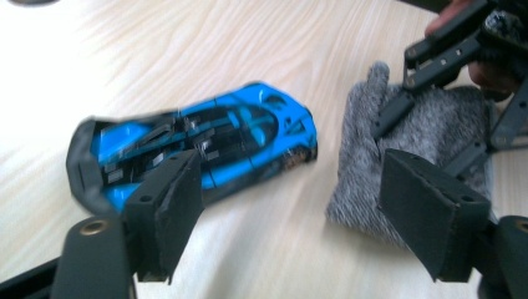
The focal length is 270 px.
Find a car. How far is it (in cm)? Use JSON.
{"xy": [248, 127], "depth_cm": 17.3}
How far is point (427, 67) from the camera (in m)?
0.186
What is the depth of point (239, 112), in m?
0.179
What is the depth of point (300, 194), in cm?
18.0
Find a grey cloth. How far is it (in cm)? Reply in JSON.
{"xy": [445, 123], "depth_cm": 18.3}
